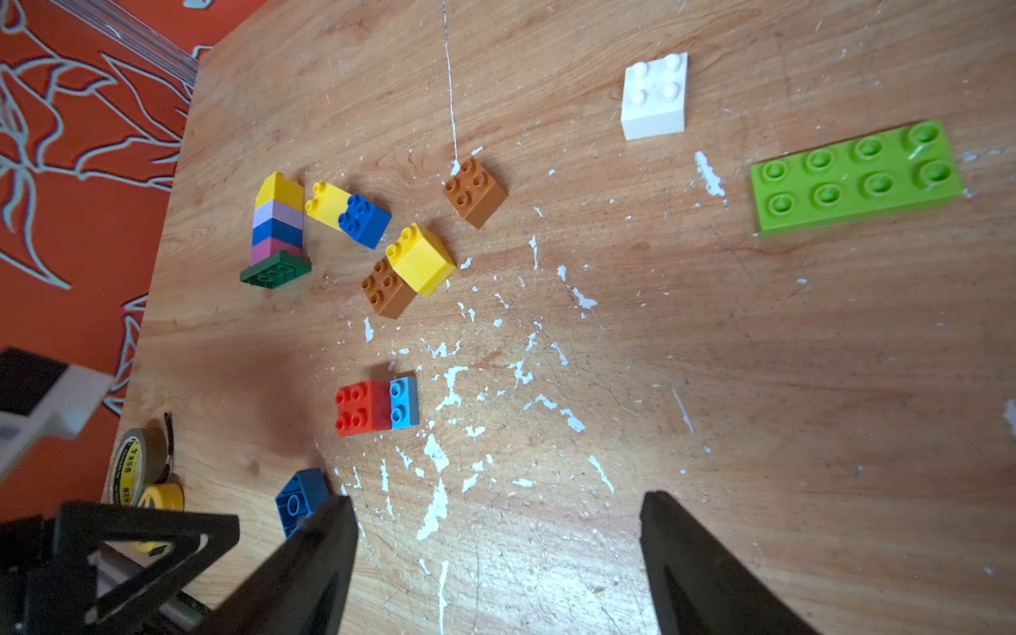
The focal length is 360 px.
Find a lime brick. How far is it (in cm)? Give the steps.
Position in the image: (887, 173)
Edge pixels: (846, 141), (863, 217)
Apparent size = √((863 − 846)² + (217 − 141)²) = 78 px
Real size ≈ 3.4 cm
Distance from the camera = focal length × real size / apparent size = 360 × 3.4 / 78 = 15.7 cm
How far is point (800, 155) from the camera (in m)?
0.17
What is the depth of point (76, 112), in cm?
54.7
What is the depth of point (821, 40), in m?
0.18
